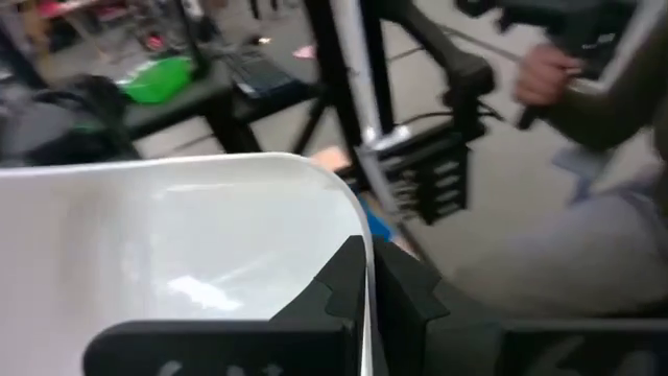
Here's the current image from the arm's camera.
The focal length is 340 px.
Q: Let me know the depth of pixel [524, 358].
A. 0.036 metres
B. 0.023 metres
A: A
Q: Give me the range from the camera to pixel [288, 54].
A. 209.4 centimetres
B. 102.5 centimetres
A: B
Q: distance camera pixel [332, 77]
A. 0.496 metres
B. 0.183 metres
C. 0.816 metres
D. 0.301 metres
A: A
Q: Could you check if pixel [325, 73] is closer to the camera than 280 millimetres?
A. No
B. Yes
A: A
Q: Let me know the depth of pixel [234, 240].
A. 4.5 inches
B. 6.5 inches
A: B
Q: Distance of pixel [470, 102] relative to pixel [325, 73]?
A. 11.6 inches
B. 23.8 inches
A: A
